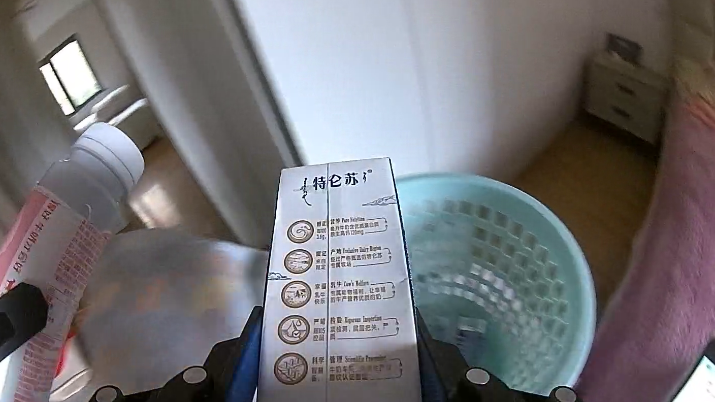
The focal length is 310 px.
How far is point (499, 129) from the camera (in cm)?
95.1
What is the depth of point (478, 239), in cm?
33.2
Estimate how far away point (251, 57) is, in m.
0.43
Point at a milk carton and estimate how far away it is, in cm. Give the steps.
Location: (339, 317)
Edge pixels: (263, 315), (414, 315)
Size in the image = 414 - 263 = 151 px
True size: about 5.4 cm
Distance from the camera = focal length * true size / size in the image = 310 * 5.4 / 151 = 11.1 cm
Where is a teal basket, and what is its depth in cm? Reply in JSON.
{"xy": [578, 266], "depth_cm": 20.2}
